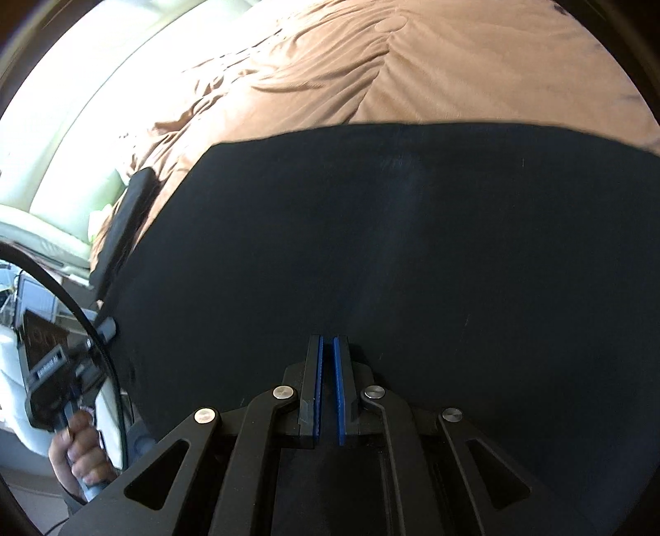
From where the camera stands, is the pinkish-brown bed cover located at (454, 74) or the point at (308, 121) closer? pinkish-brown bed cover located at (454, 74)
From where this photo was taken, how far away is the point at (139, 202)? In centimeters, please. 40.8
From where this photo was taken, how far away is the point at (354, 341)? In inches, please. 4.7
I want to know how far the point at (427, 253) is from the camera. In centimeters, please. 11.9
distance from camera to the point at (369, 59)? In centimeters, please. 21.9
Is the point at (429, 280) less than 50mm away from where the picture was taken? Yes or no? No.
